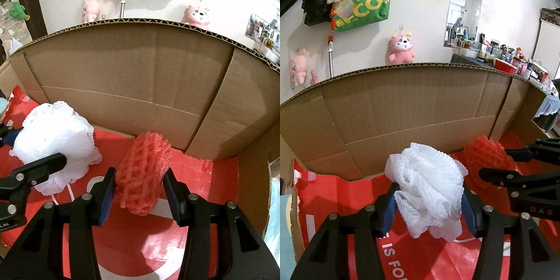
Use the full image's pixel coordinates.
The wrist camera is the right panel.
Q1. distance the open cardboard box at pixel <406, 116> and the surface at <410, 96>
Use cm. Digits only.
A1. 2.2

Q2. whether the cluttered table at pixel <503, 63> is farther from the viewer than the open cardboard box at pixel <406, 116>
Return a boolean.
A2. True

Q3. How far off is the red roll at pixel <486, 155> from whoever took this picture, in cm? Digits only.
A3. 15.2

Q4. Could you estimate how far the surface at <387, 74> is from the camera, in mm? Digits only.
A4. 92

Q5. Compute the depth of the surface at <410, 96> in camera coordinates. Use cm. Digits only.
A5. 11.3

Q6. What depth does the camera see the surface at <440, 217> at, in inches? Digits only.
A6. 3.3

